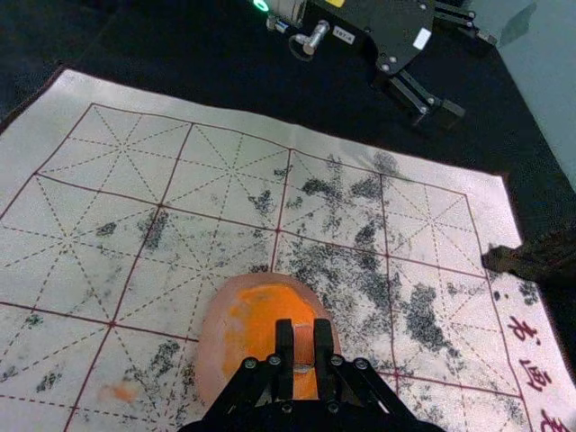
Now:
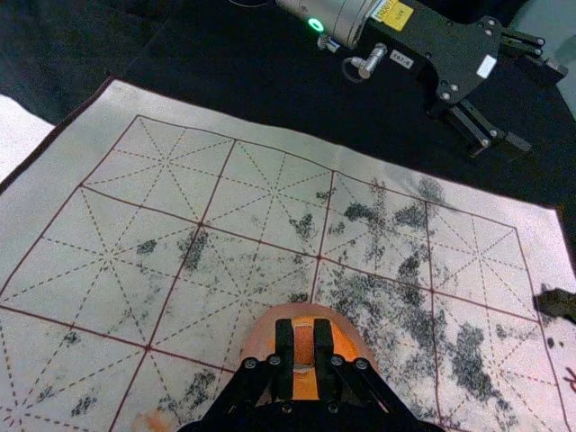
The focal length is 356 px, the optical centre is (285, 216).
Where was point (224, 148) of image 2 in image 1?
[181, 132]
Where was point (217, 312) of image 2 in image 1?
[179, 287]
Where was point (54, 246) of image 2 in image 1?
[11, 233]
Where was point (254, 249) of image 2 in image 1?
[214, 226]
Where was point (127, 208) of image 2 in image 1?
[85, 193]
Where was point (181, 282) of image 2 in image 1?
[142, 260]
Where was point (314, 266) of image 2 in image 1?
[273, 239]
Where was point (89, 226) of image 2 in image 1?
[46, 212]
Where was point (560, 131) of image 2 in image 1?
[506, 105]
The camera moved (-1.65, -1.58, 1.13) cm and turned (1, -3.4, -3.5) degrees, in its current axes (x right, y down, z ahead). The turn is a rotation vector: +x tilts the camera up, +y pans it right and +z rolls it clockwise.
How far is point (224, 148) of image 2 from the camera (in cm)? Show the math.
In image 1: (181, 132)
Lens distortion: small
Without the rotation = (181, 132) rotated by (-1, 3.4, 3.5) degrees = (209, 134)
Disparity in x = 209 − 224 = -15 px
Pixels from centre = 209 − 285 = -76 px
Depth = (focal length × move right − pixels from centre × move ahead) ÷ disparity = (356 × (-1.65) − (-76) × 1.13) ÷ (-15) = (-587.4 − (-85.88)) ÷ (-15) = -501.52 ÷ (-15) = 33.4 cm
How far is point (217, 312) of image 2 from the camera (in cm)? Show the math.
In image 1: (179, 287)
Lens distortion: small
Without the rotation = (179, 287) rotated by (-1, 3.4, 3.5) degrees = (197, 286)
Disparity in y = 286 − 312 = -26 px
Pixels from centre = 286 − 216 = 70 px
Depth = (focal length × move down − pixels from centre × move ahead) ÷ disparity = (356 × (-1.58) − 70 × 1.13) ÷ (-26) = (-562.48 − 79.1) ÷ (-26) = -641.58 ÷ (-26) = 24.7 cm
